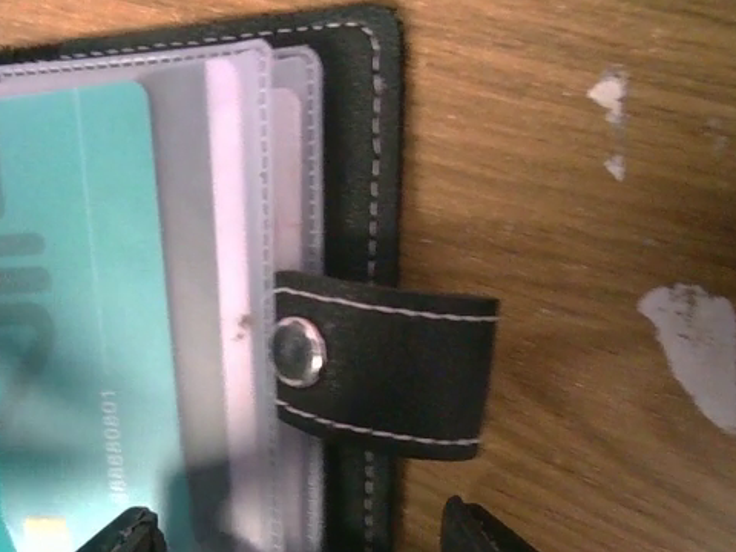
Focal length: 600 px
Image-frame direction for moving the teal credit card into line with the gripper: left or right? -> right
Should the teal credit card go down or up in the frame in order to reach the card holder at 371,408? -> down
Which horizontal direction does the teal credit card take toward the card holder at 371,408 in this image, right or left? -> right
